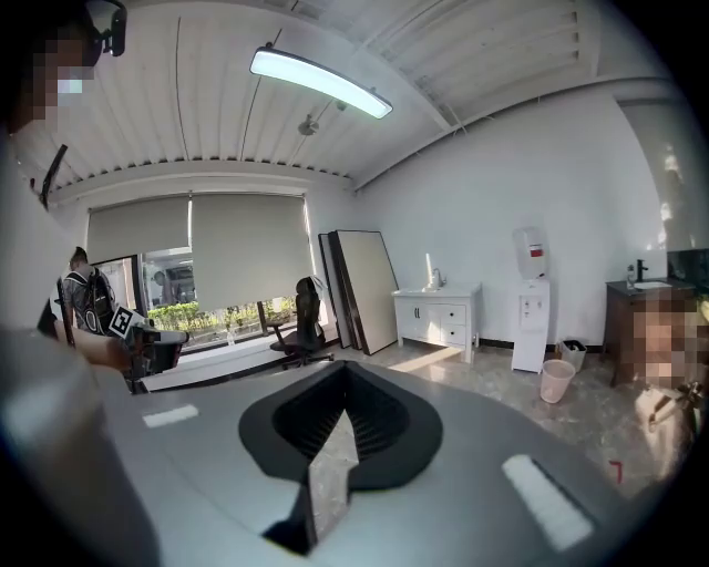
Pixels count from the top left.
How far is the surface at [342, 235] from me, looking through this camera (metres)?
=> 2.44 meters
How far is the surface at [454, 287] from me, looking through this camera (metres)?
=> 1.98 meters
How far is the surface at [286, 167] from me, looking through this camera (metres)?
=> 2.24 meters
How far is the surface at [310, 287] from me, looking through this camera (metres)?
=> 1.82 meters
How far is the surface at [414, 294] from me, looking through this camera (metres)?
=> 1.99 meters
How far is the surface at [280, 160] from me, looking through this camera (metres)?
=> 2.08 meters
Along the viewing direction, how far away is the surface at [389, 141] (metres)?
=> 1.99 meters
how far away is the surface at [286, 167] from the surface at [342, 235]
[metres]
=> 1.42 meters
